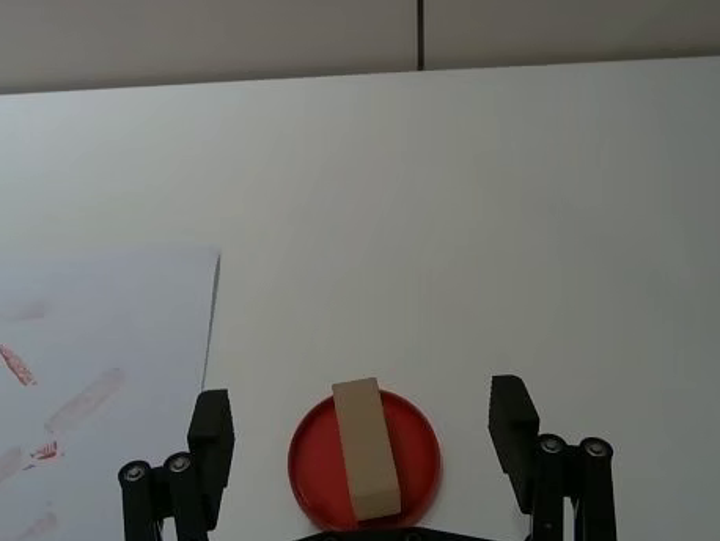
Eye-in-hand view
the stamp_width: 0.7 inches
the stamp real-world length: 2.1 inches
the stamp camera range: 9.3 inches
